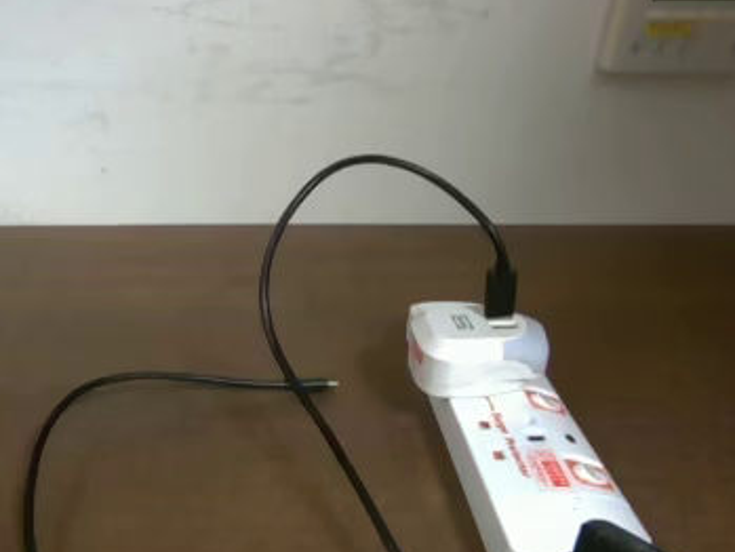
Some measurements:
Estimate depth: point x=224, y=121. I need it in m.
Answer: 0.578 m
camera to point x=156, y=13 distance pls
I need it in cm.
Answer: 52.8 cm
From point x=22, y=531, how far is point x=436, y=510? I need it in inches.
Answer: 7.8 in
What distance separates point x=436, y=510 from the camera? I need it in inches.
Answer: 13.4 in
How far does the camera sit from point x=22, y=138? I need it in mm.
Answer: 548 mm
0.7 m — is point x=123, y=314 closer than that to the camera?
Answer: Yep
